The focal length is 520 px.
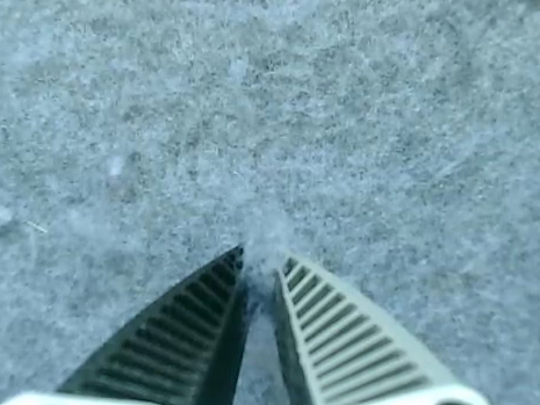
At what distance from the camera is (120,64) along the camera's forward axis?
0.140 m

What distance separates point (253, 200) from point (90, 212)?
0.044m

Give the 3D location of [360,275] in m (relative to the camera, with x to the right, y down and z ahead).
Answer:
(0.022, 0.018, 0.131)

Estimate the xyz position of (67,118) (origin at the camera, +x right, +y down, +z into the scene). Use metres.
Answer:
(-0.054, -0.023, 0.142)

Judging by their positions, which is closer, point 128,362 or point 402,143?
point 128,362

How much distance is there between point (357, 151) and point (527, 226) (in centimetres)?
4.4

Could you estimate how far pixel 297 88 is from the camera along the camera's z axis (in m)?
0.133

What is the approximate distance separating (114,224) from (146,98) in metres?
0.034

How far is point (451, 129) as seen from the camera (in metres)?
0.128

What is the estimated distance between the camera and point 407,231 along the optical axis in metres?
0.129

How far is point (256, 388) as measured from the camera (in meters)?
0.134

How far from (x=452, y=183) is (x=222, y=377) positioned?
7.1 cm

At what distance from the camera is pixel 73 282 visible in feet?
0.464

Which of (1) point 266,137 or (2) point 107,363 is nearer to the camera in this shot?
(2) point 107,363

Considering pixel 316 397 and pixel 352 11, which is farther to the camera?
pixel 352 11

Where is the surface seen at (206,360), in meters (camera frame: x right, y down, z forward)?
(-0.011, 0.027, 0.093)

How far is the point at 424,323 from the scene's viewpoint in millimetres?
128

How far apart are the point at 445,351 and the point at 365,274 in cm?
2.6

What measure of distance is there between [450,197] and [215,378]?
71 mm

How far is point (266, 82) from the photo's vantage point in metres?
0.134

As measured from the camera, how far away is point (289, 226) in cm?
13.3
